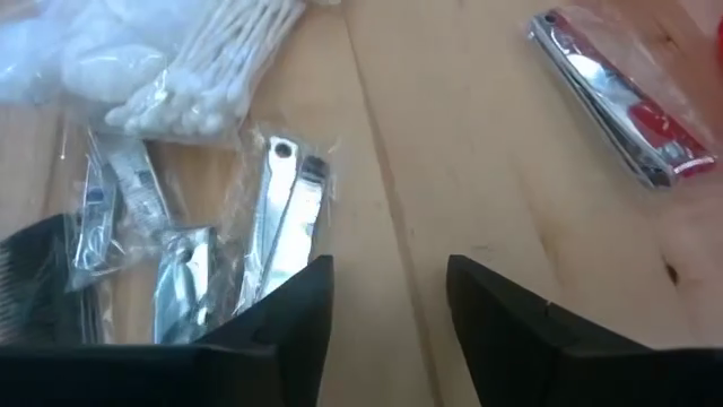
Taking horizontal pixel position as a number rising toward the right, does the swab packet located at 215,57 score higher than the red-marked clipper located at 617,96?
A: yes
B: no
B: no
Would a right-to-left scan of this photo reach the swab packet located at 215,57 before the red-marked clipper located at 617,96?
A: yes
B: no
B: no
